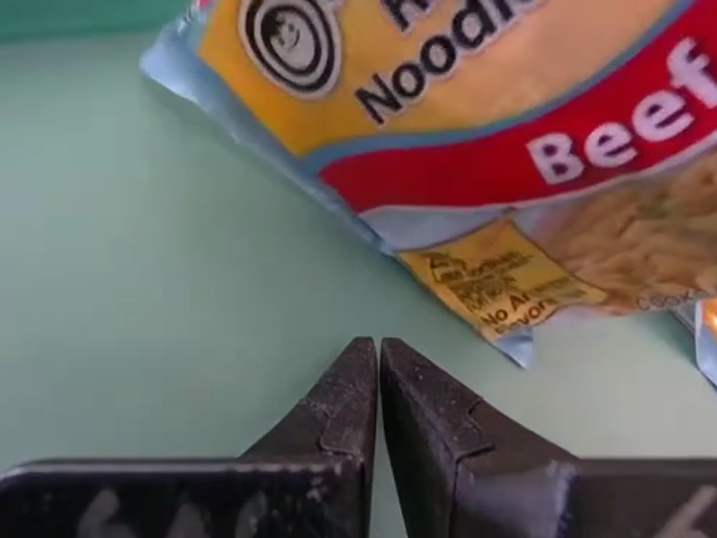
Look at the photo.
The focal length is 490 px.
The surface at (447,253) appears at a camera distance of 95 mm.
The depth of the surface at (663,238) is 80 mm.
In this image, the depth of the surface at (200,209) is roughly 115 mm.
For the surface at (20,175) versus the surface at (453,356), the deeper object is the surface at (453,356).
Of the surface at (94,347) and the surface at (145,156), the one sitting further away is the surface at (145,156).
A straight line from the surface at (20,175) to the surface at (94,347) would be 43 mm long.
